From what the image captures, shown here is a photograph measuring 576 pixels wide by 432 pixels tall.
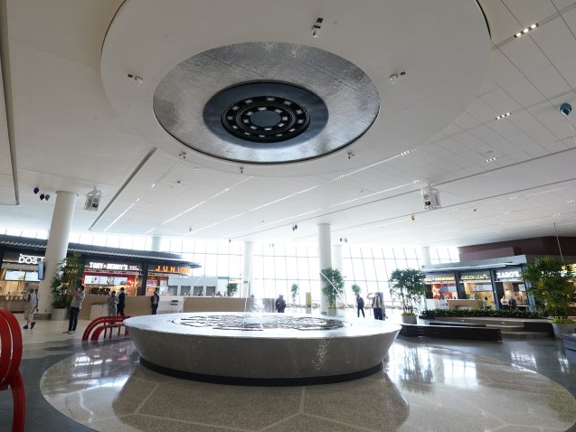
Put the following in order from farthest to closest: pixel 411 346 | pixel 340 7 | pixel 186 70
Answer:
pixel 411 346, pixel 186 70, pixel 340 7

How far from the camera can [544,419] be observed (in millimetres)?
3474

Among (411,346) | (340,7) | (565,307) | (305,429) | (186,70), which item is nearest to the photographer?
(305,429)

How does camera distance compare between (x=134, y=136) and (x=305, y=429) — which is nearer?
(x=305, y=429)

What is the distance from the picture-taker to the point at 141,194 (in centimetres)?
1422

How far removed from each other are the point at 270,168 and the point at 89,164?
659 cm

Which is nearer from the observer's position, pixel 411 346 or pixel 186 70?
pixel 186 70

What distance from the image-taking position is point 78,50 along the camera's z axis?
18.8ft

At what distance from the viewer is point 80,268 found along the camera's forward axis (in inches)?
528

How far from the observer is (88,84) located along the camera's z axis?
6.71m

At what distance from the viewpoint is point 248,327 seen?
19.4ft

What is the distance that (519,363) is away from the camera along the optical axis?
6.47 m

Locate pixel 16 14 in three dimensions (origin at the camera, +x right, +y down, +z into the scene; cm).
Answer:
(-432, -320, 490)

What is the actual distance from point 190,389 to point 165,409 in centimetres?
75

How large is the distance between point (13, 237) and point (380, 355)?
2202cm

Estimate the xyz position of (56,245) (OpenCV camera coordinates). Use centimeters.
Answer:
(-1010, 128, 1348)

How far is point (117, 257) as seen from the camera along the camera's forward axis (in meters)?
22.7

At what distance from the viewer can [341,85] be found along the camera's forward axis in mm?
6267

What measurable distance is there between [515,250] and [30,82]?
30225 mm

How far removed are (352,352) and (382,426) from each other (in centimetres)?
158

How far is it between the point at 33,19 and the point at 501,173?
1398cm

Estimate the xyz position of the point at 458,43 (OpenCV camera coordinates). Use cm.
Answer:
(260, -263, 491)
